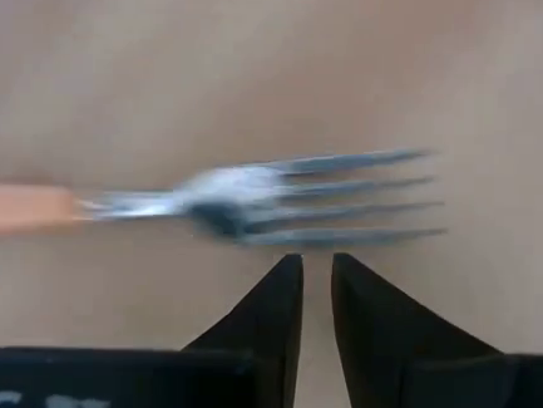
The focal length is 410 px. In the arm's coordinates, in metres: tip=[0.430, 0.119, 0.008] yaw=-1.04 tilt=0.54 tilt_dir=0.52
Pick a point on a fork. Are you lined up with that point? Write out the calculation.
Fork: pixel (248, 201)
Spot straight below the gripper: (311, 274)
Error right in the image ≈ -0.019 m
Error up in the image ≈ 0.021 m
Image right, in the arm's axes = (cos(yaw), sin(yaw)) = (cos(-1.04), sin(-1.04)) = (0.506, -0.862)
Image up, in the arm's axes = (-sin(yaw), cos(yaw)) = (0.862, 0.506)
Move = error right × image right + error up × image up = -0.019 × (0.506, -0.862) + 0.021 × (0.862, 0.506) = (0.008, 0.027) m
New position = tip + move = (0.430, 0.119) + (0.008, 0.027) = (0.438, 0.146) m
Length of the move = √(0.008² + 0.027²) = 0.028 m
Lined up (within 0.02 m)? 0.028 ≥ 0.02, so no
